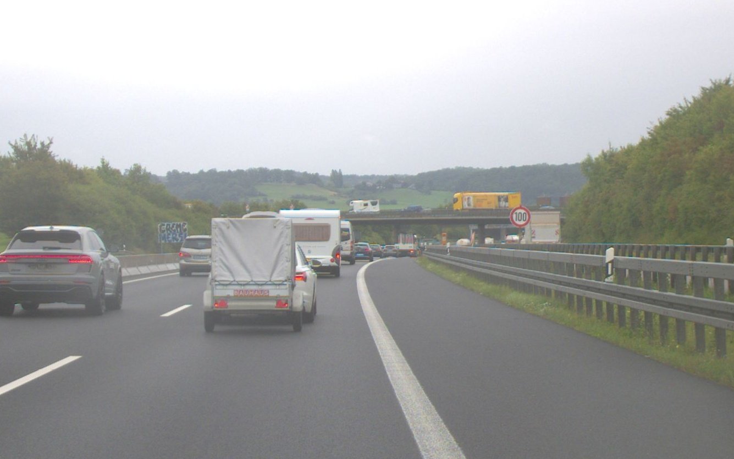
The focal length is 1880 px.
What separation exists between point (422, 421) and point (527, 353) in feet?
30.7

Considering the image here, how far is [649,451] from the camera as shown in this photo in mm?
13395

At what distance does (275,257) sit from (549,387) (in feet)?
34.3

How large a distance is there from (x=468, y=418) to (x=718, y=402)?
2933 mm

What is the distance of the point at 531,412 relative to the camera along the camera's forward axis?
16.0 meters

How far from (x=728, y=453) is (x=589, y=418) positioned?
269cm

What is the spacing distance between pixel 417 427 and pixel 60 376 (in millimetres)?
6200

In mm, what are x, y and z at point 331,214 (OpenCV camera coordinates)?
(-1301, -571, 69575)

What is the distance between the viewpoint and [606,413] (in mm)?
16281

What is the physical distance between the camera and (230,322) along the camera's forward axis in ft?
96.7

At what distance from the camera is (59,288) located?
34.4 meters

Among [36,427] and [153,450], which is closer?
[153,450]

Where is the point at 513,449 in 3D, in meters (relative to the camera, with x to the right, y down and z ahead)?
(1.04, 1.55, 13.33)

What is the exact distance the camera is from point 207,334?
2827 centimetres

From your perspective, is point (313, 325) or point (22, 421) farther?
point (313, 325)

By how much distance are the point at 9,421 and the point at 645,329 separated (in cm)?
1628

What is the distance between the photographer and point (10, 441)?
1386 cm

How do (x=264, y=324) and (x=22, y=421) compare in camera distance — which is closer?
(x=22, y=421)

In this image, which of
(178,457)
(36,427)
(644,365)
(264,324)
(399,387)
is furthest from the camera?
(264,324)

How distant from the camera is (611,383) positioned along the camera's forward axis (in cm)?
1944

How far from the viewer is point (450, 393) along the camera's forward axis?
18.0m

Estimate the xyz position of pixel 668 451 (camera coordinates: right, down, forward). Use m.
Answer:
(2.14, 1.56, 13.36)

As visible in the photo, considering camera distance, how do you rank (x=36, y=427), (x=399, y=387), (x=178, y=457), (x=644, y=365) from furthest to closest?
(x=644, y=365), (x=399, y=387), (x=36, y=427), (x=178, y=457)
